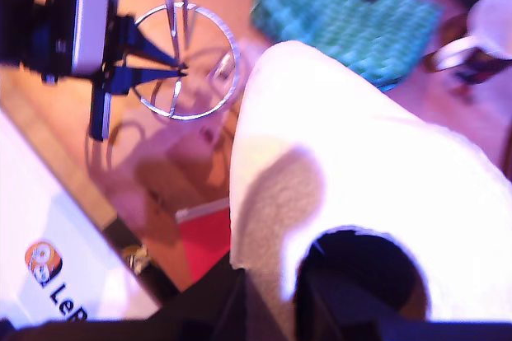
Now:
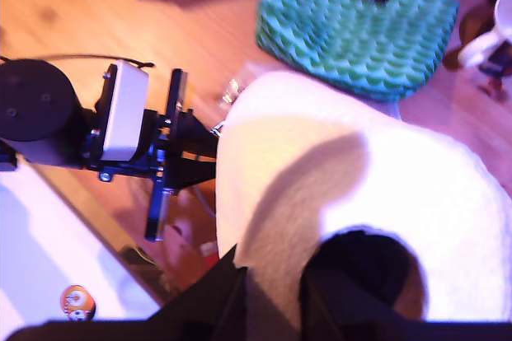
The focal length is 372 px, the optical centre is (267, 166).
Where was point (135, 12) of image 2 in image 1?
out of view
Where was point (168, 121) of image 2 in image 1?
moved
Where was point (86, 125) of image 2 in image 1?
moved
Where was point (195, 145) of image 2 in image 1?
moved
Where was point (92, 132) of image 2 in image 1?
moved
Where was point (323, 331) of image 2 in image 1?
on the gripper
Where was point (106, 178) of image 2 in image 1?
moved
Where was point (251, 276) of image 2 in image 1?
on the gripper
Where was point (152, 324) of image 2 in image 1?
on the gripper
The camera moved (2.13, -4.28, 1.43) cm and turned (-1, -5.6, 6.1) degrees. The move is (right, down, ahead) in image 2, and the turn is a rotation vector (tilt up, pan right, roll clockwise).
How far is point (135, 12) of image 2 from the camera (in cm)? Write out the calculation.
In image 1: out of view, so can't triangulate
Estimated depth ≈ 51.5 cm
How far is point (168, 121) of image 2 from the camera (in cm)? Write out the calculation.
In image 1: it moved, so can't triangulate
Estimated depth ≈ 34.3 cm
